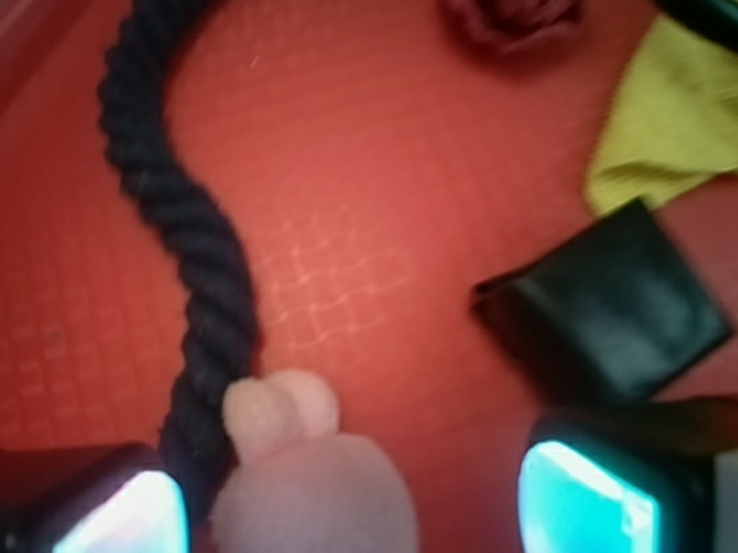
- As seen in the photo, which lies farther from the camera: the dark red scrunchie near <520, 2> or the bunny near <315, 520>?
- the dark red scrunchie
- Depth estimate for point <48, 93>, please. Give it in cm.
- 12.6 cm
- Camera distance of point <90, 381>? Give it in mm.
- 108 mm
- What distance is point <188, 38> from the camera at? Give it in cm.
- 13.2 cm
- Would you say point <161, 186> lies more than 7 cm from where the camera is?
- yes
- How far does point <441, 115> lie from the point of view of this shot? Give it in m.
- 0.129 m
